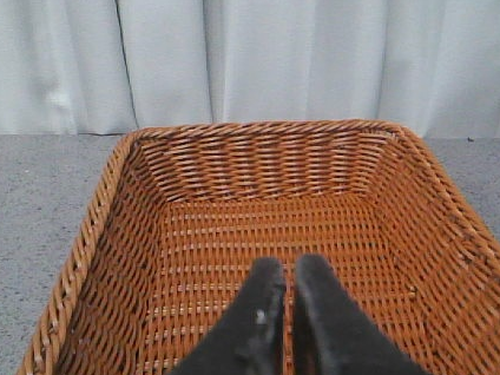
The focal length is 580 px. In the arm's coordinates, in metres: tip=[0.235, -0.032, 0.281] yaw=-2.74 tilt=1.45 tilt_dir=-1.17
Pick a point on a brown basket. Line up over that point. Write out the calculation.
Brown basket: pixel (198, 201)
Spot straight below the gripper: below the picture
Gap right in the picture ~ -0.062 m
Gap up in the picture ~ 0.333 m
Picture right, in the arm's axes = (cos(yaw), sin(yaw)) = (cos(-2.74), sin(-2.74)) = (-0.920, -0.391)
Picture up, in the arm's axes = (-sin(yaw), cos(yaw)) = (0.391, -0.920)
Move = gap right * picture right + gap up * picture up = -0.062 * (-0.920, -0.391) + 0.333 * (0.391, -0.920) = (0.187, -0.282) m
Target = tip + move = (0.235, -0.032) + (0.187, -0.282) = (0.422, -0.314) m
Length of the move = sqrt(0.187**2 + (-0.282)**2) = 0.338 m
Already lined up (within 0.02 m)? 0.338 >= 0.02, so no
